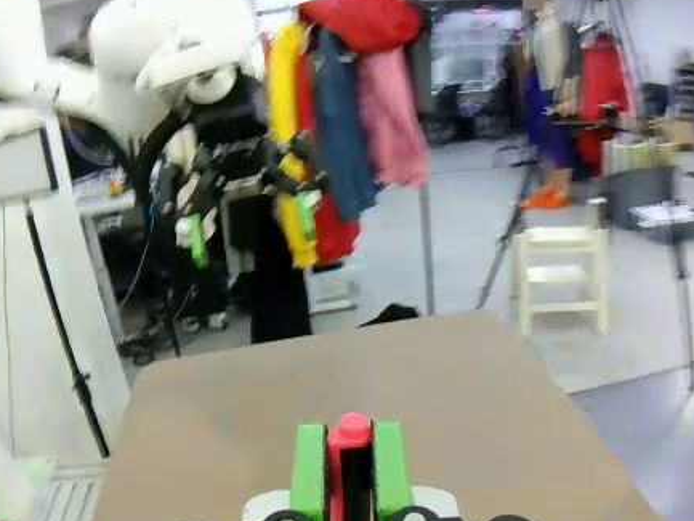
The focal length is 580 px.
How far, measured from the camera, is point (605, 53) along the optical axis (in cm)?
379.0

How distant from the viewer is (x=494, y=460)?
615 millimetres

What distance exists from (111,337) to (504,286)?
83.00 inches

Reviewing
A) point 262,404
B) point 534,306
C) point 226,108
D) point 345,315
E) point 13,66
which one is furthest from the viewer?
point 345,315

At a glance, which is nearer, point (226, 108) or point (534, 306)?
point (226, 108)

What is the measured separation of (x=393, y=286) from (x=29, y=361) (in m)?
2.12

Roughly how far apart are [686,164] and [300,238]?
5053 millimetres

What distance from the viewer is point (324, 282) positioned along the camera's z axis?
132.42 inches

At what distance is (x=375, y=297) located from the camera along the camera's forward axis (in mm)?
3228

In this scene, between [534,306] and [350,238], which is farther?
[534,306]

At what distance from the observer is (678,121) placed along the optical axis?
17.720 ft

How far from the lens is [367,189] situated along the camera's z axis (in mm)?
2004

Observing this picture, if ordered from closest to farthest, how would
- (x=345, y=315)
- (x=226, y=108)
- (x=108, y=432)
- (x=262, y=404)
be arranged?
1. (x=226, y=108)
2. (x=262, y=404)
3. (x=108, y=432)
4. (x=345, y=315)

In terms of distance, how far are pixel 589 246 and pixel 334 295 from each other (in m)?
1.40

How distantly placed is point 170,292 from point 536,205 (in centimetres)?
314.4

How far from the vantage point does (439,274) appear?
11.329 ft

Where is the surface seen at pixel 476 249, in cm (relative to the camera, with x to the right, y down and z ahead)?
(85.0, -7.9, 375.6)

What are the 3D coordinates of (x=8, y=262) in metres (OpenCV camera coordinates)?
(-1.048, -0.009, 1.599)

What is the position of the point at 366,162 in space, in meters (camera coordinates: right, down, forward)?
(0.067, -0.340, 2.006)

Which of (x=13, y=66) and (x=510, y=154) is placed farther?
(x=510, y=154)

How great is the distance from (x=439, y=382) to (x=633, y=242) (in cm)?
351.3

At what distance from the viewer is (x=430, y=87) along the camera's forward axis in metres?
2.01

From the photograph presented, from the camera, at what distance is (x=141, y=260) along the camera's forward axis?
3635mm
